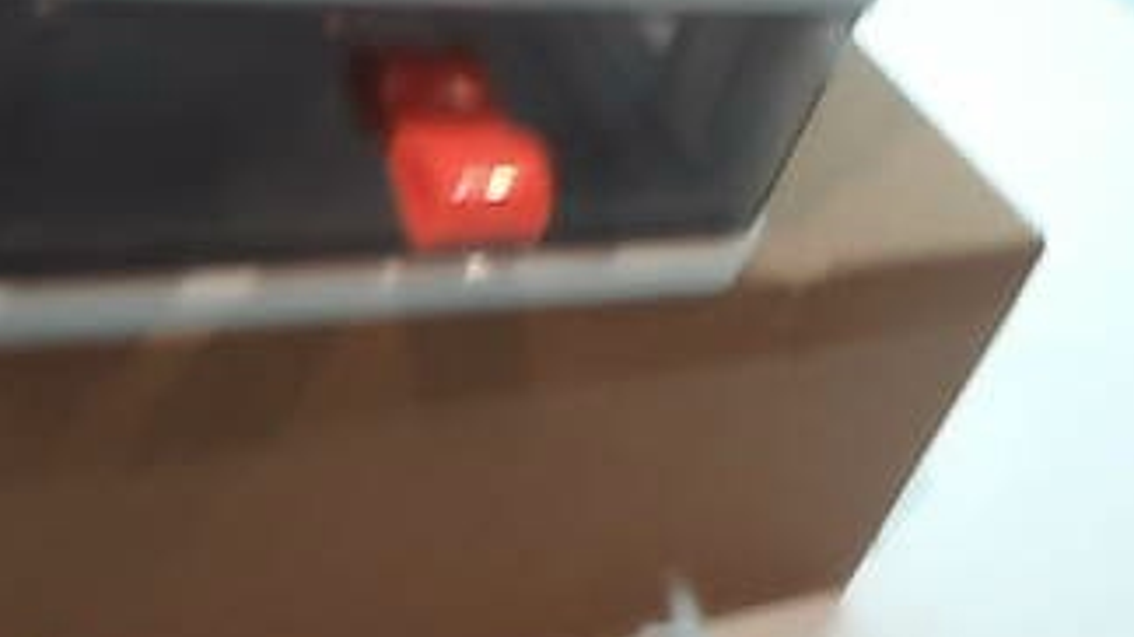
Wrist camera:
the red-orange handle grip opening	2.0 cm
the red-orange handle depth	19.1 cm
